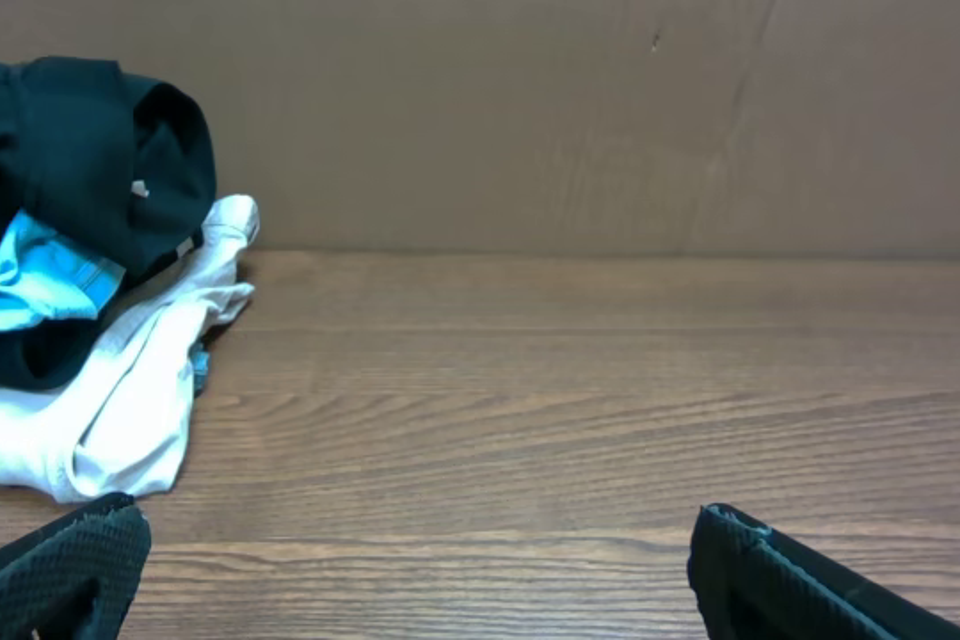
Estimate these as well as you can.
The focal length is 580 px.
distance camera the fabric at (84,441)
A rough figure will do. 12 in
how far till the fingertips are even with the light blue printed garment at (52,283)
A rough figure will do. 9 in
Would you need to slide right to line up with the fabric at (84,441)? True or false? False
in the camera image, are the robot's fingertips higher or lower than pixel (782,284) Lower
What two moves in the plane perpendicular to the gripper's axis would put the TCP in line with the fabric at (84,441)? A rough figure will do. Left by 7 in; down by 5 in
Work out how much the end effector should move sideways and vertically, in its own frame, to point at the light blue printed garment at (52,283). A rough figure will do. Left by 8 in; down by 2 in
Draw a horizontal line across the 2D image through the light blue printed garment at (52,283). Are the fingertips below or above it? Below
